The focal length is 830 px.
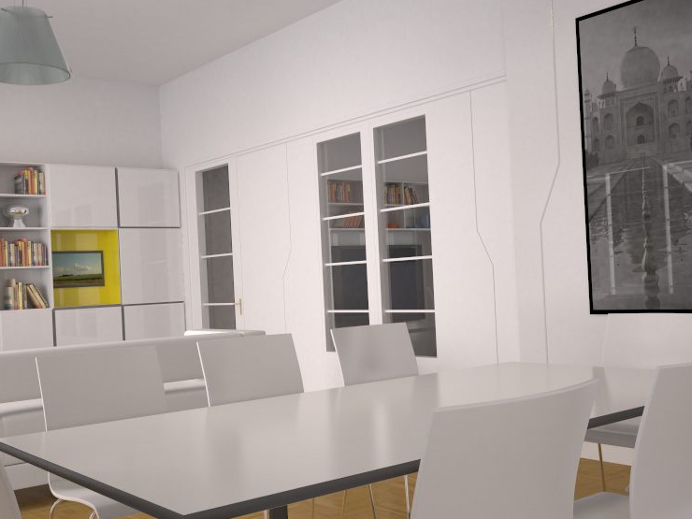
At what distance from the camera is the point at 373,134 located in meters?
6.74

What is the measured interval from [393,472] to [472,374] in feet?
5.64

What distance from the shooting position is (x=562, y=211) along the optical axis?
202 inches

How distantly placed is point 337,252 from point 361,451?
204 inches

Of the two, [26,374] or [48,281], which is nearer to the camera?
[26,374]

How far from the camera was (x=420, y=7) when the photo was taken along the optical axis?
629cm

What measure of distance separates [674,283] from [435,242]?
2.03 metres

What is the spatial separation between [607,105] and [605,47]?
337mm

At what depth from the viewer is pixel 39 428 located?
445 centimetres

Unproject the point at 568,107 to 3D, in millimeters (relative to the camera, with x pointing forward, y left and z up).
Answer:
(5090, -1352, 928)

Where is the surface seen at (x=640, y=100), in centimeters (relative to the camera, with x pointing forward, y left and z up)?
(470, -165, 89)

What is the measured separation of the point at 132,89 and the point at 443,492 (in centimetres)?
870

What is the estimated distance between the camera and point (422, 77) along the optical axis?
6.29m

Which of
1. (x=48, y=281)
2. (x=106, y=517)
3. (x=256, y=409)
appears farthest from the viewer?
(x=48, y=281)

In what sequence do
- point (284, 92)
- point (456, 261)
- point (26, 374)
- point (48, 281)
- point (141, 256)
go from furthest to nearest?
point (141, 256), point (48, 281), point (284, 92), point (456, 261), point (26, 374)

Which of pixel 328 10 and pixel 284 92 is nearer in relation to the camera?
pixel 328 10

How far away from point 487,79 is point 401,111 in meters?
0.91

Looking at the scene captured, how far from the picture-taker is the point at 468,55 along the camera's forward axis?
593 centimetres

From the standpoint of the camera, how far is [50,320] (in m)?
8.31

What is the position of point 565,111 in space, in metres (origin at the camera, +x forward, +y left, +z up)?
(5.11, -1.34, 0.90)

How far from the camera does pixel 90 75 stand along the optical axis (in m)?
8.98

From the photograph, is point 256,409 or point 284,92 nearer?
point 256,409

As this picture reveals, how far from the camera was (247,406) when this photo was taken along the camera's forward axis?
2.92m
